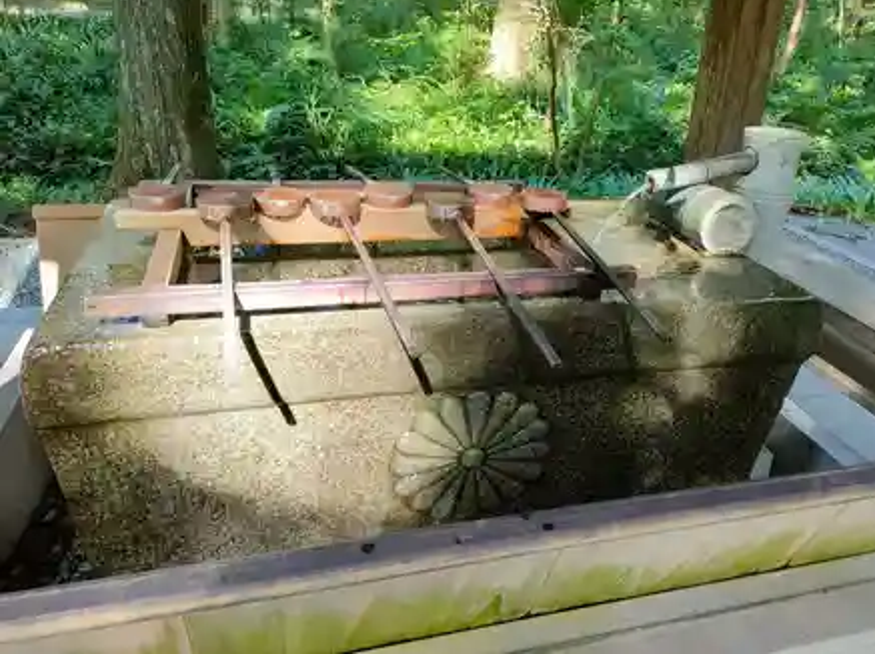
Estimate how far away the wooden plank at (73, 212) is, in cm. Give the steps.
Endpoints: (32, 212), (104, 211)
True size ≈ 19.8 cm
Apparent size = √((104 − 32)² + (212 − 211)²) = 72 px
Focal length ≈ 770 px
Depth = focal length × true size ÷ apparent size = 770 × 19.8 ÷ 72 = 211.8 cm
